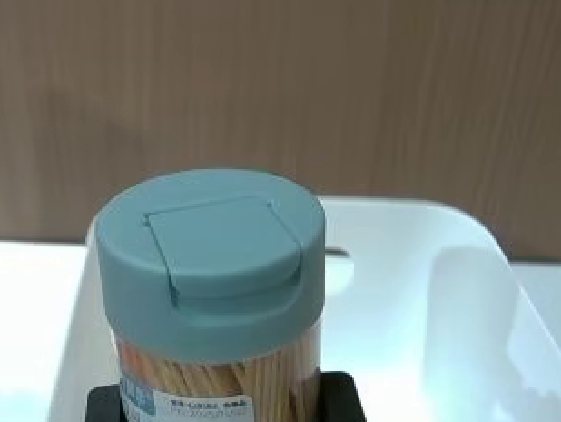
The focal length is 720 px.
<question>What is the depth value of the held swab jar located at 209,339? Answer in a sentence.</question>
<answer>The estimated depth of the held swab jar located at 209,339 from the camera is 12.9 centimeters.</answer>
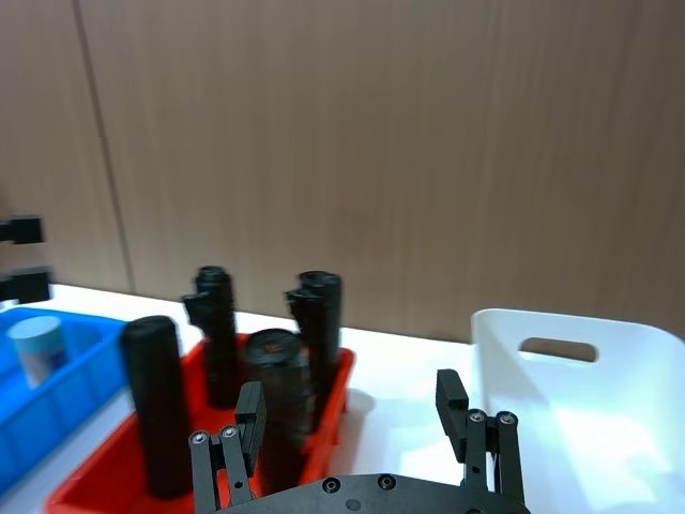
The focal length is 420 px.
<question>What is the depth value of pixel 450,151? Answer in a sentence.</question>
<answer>The estimated depth of pixel 450,151 from the camera is 51.9 centimeters.</answer>
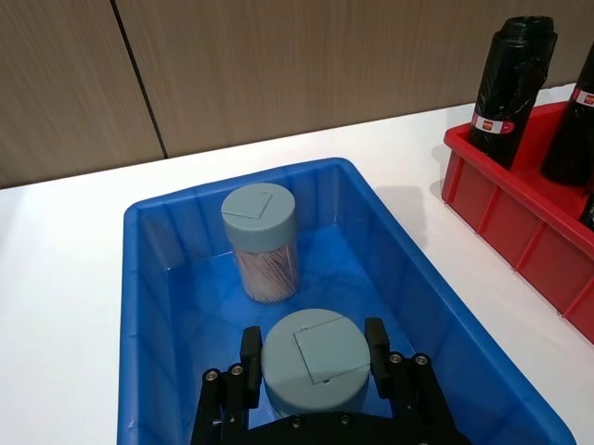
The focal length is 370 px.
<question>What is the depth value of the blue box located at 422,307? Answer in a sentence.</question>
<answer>The estimated depth of the blue box located at 422,307 from the camera is 21.6 centimeters.</answer>
